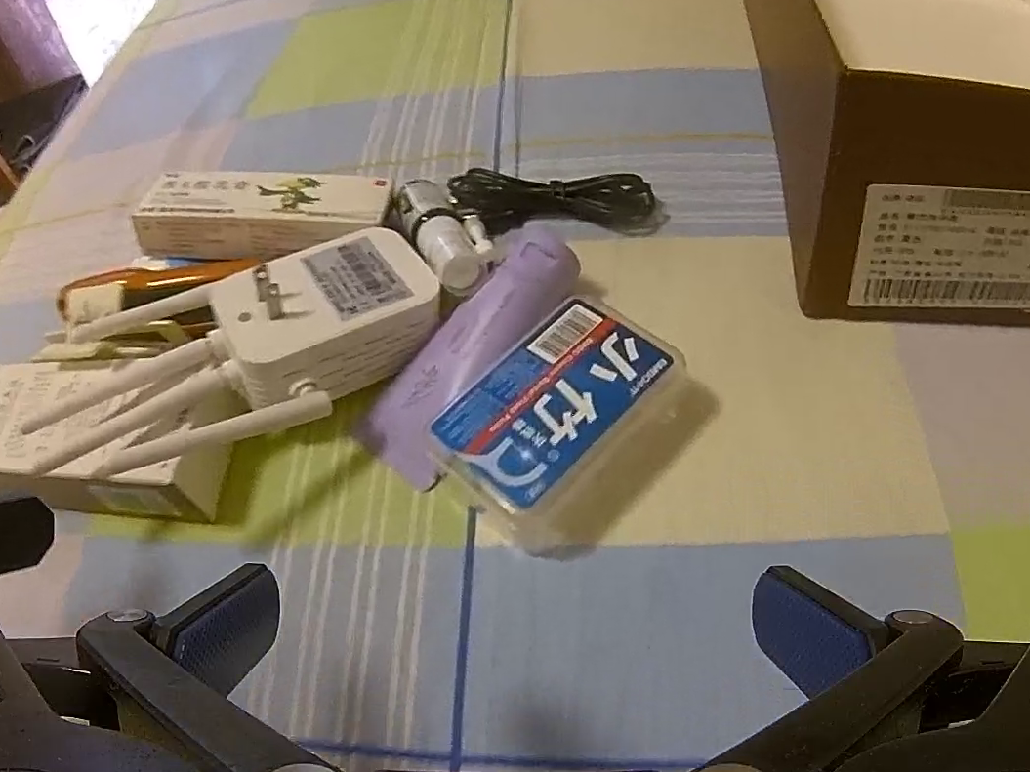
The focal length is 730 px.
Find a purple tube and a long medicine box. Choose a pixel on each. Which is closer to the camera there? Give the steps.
Purple tube: at (479, 347), depth ≈ 28.0 cm
Long medicine box: at (265, 206), depth ≈ 31.9 cm
Comparison: 28.0 < 31.9
Closer: purple tube
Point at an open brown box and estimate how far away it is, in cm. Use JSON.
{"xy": [997, 240], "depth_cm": 22.4}
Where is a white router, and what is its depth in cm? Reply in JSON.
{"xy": [313, 318], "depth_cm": 27.0}
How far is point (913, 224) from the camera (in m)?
0.229
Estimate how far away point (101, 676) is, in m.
0.075
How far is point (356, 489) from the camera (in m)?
0.276
